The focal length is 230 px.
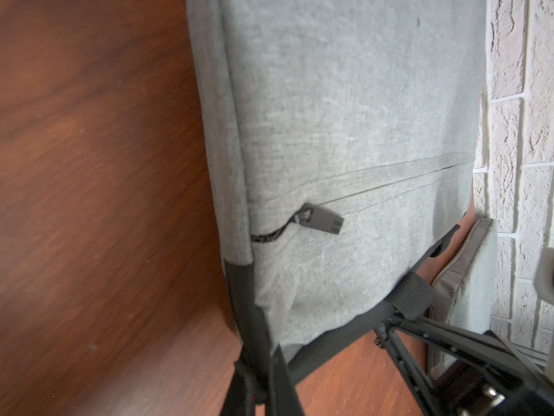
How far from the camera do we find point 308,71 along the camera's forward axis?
80mm

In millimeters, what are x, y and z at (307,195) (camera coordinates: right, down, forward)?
(11, -4, 90)

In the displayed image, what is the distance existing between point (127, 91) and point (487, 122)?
2.150 ft

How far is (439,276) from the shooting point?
35.0 cm

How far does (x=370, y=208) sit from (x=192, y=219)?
0.090 meters

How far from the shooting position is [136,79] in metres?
0.081

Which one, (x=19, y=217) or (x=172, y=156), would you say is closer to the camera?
(x=19, y=217)

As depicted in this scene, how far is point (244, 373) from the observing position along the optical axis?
0.071 meters

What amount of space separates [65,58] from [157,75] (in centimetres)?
2.6

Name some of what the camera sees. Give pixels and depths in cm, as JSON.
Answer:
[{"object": "bag", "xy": [330, 107], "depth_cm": 9.0}]

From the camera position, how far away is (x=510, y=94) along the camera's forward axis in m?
0.471

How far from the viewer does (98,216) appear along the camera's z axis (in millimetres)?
76

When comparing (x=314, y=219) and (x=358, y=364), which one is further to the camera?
(x=358, y=364)

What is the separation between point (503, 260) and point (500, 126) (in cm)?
32.6

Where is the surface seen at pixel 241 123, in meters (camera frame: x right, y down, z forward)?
(-0.012, -0.026, 0.076)

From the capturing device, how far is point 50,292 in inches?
2.69

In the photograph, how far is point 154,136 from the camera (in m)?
0.085

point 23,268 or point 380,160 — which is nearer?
point 23,268
